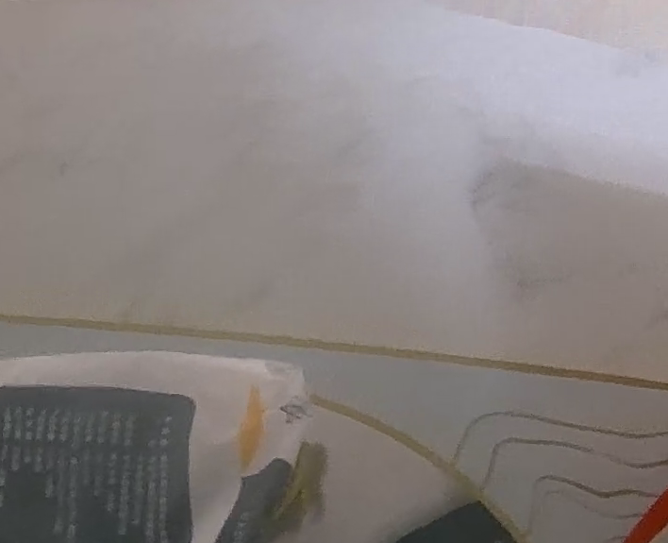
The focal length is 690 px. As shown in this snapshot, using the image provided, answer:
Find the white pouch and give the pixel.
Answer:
(84, 481)

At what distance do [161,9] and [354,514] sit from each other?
32.7 cm

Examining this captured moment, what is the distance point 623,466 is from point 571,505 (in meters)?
0.03

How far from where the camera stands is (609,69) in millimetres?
390

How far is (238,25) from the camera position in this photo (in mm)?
383

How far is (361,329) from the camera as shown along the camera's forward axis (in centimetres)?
23.6

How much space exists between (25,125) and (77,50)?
0.242 ft

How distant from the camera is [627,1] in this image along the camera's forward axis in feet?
3.07

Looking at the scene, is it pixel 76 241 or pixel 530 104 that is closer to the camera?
pixel 76 241

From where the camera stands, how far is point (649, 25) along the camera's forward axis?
96.0cm

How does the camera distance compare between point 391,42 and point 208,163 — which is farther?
point 391,42

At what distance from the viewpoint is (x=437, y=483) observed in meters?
0.20

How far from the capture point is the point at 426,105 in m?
0.34

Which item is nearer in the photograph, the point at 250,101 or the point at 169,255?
the point at 169,255

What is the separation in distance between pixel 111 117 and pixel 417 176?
0.14 m

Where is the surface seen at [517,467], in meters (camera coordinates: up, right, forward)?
(-0.057, 0.058, 0.204)

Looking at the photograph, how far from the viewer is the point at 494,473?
0.662ft

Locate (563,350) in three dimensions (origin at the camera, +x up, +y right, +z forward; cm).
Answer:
(-2.5, 8.2, 23.8)
